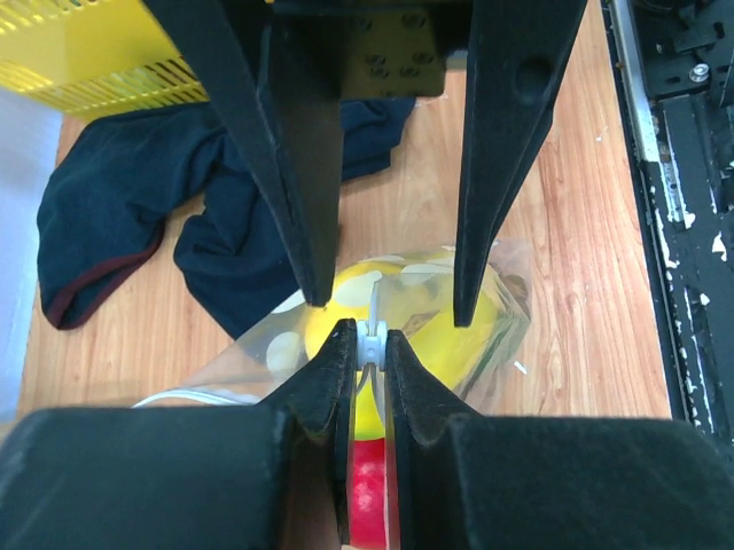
more remote of point x=161, y=416 and point x=622, y=80	point x=622, y=80
more remote of point x=313, y=79 and point x=604, y=275	point x=604, y=275
more remote of point x=586, y=225 and point x=403, y=147	point x=403, y=147
point x=701, y=95 distance to camera	35.7 centimetres
measured distance point x=622, y=80 to point x=701, y=95	6.1 centimetres
point x=313, y=79 to point x=161, y=416 dist	12.1 centimetres
